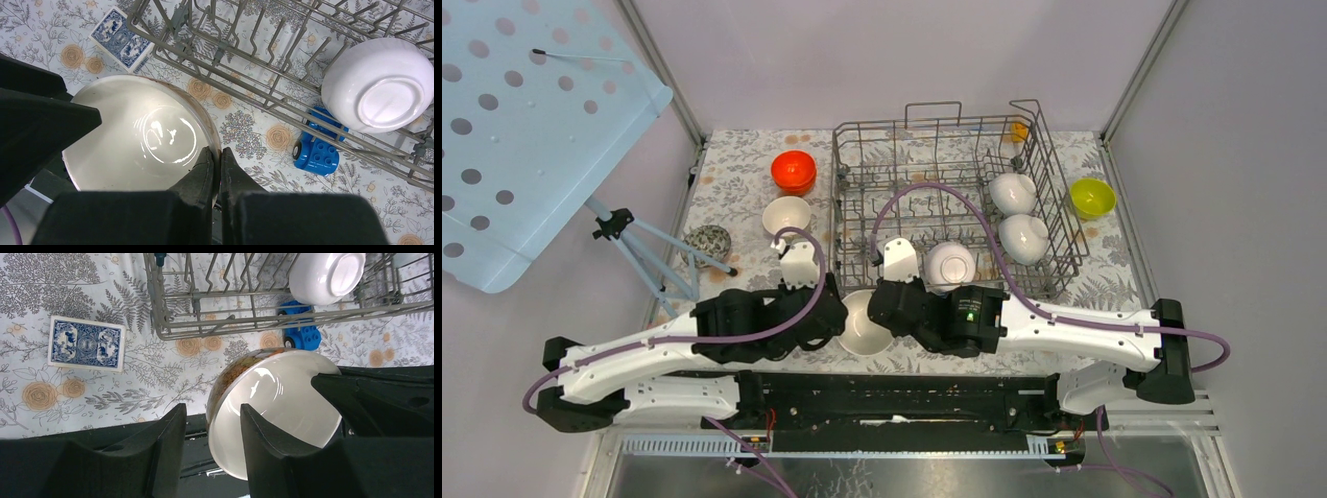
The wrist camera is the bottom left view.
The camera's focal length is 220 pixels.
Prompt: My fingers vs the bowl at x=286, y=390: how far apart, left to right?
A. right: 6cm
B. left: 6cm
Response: A. right: 6cm

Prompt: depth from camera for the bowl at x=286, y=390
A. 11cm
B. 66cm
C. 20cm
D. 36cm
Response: C. 20cm

